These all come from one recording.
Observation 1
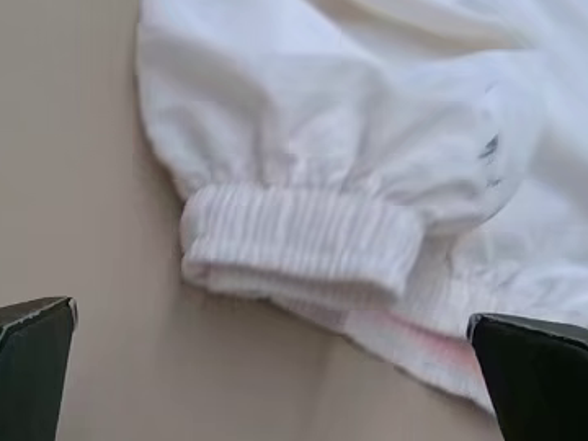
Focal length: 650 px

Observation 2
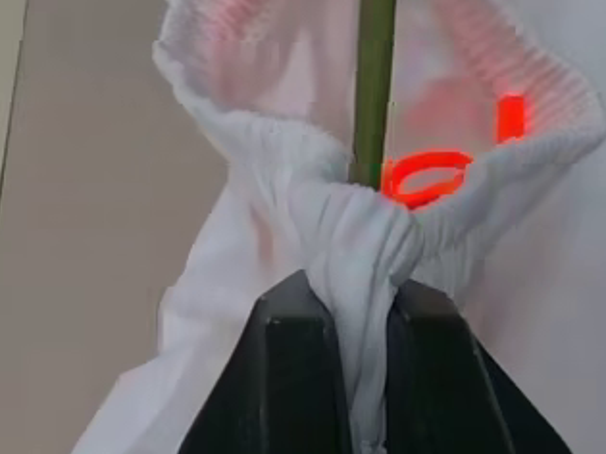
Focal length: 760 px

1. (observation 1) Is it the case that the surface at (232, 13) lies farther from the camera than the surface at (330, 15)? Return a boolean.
false
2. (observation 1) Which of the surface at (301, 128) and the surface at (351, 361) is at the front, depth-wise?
surface at (301, 128)
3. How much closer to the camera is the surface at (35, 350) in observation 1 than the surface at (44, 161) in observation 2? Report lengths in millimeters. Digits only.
280
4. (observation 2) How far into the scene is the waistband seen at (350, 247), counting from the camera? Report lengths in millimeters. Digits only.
81
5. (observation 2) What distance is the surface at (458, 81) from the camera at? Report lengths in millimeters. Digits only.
132
